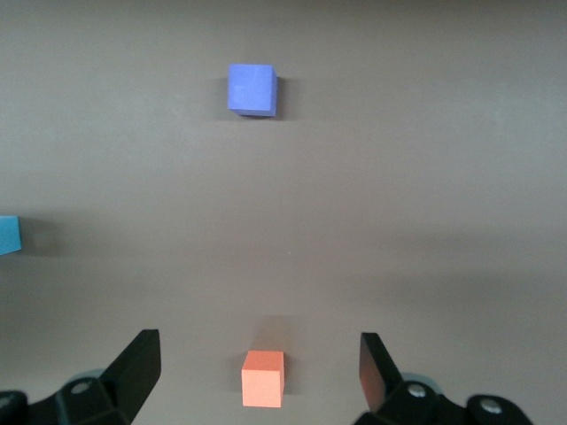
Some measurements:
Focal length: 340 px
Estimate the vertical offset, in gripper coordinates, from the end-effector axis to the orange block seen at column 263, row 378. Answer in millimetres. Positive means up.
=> -236
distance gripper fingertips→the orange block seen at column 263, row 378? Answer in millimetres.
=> 414
